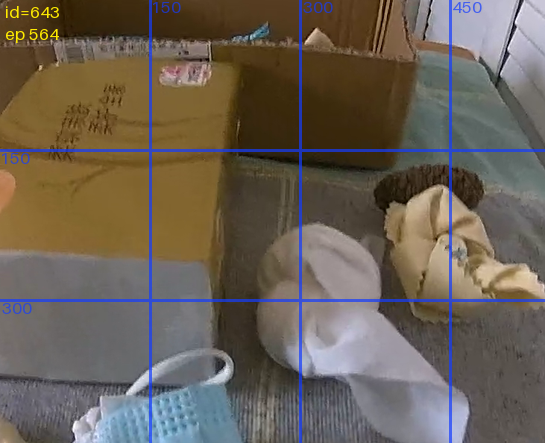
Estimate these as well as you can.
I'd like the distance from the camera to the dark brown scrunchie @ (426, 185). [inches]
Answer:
I'd estimate 8.2 inches.
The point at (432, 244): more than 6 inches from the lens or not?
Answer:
Yes
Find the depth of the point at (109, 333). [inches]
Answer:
Approximately 6.1 inches.
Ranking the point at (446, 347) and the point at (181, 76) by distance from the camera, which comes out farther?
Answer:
The point at (181, 76) sits farther back.
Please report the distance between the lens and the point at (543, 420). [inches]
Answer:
6.6 inches or so.
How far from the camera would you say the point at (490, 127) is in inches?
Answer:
The point at (490, 127) sits about 12.6 inches away.
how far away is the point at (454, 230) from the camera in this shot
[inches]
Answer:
I'd say 7.6 inches.
